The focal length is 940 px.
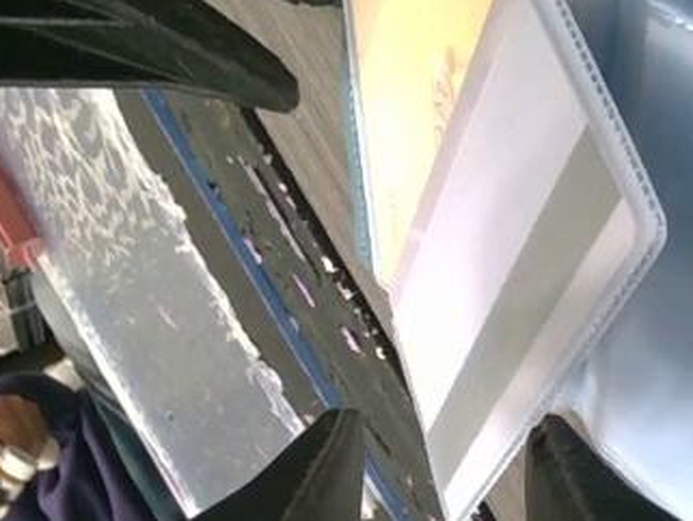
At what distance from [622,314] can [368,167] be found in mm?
76

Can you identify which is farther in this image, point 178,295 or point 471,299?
point 178,295

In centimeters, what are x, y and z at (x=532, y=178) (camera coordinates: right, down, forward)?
(2.9, -1.3, 14.6)

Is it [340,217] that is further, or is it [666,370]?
[340,217]

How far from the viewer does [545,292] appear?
14.2cm

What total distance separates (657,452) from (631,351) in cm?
1.9

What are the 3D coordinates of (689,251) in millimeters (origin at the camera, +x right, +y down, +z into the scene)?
(51, -1, 134)

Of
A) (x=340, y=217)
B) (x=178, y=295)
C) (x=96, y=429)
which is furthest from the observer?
(x=96, y=429)

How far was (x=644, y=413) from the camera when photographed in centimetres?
15.5

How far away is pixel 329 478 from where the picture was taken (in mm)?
112

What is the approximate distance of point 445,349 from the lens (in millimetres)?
182

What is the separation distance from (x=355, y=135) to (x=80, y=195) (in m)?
0.354

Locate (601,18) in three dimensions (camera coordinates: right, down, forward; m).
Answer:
(0.037, -0.035, 0.135)

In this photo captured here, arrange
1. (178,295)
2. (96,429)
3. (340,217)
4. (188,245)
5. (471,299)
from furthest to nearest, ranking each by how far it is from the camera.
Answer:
(96,429)
(178,295)
(188,245)
(340,217)
(471,299)

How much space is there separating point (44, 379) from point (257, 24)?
0.979 m

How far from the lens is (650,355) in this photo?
149 mm

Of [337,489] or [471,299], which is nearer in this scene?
[337,489]

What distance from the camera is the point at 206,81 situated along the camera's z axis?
200mm

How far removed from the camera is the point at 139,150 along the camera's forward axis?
387 mm

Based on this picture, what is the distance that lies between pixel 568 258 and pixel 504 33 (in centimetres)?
3.8

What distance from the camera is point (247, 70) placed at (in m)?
0.189

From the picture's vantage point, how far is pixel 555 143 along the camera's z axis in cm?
13.8

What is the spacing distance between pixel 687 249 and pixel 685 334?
14mm
